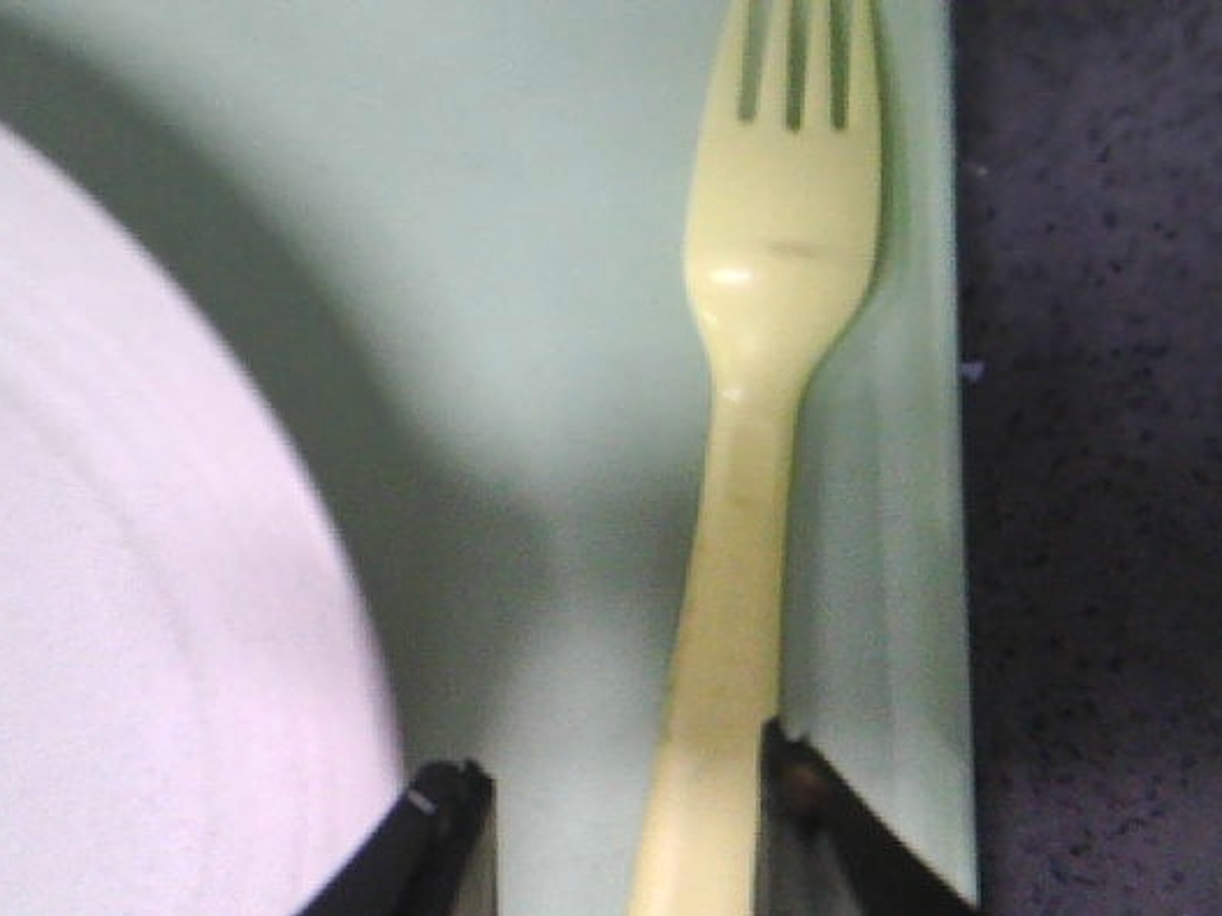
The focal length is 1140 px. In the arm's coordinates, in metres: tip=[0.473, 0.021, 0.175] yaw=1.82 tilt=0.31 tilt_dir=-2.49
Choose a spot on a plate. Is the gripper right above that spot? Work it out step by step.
Plate: at (128, 724)
Going straight down, the gripper lands at: (667, 714)
Gap right in the image ≈ -0.083 m
Gap up in the image ≈ -0.003 m
Image right, in the arm's axes = (cos(yaw), sin(yaw)) = (cos(1.82), sin(1.82)) = (-0.247, 0.969)
Image up, in the arm's axes = (-sin(yaw), cos(yaw)) = (-0.969, -0.247)
Move = gap right × image right + gap up × image up = -0.083 × (-0.247, 0.969) + (-0.003) × (-0.969, -0.247) = (0.023, -0.080) m
Target = tip + move = (0.473, 0.021) + (0.023, -0.080) = (0.496, -0.059) m
Distance to move = √(0.023² + (-0.080)²) = 0.083 m
Lined up (within 0.02 m)? 0.083 ≥ 0.02, so no
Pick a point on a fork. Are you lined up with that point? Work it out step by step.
Fork: at (782, 207)
Going straight down, the gripper lands at: (667, 714)
Gap right in the image ≈ 0.017 m
Gap up in the image ≈ 0.072 m
Image right, in the arm's axes = (cos(yaw), sin(yaw)) = (cos(1.82), sin(1.82)) = (-0.247, 0.969)
Image up, in the arm's axes = (-sin(yaw), cos(yaw)) = (-0.969, -0.247)
Move = gap right × image right + gap up × image up = 0.017 × (-0.247, 0.969) + 0.072 × (-0.969, -0.247) = (-0.074, -0.001) m
Target = tip + move = (0.473, 0.021) + (-0.074, -0.001) = (0.399, 0.020) m
Distance to move = √((-0.074)² + (-0.001)²) = 0.074 m
Lined up (within 0.02 m)? 0.074 ≥ 0.02, so no
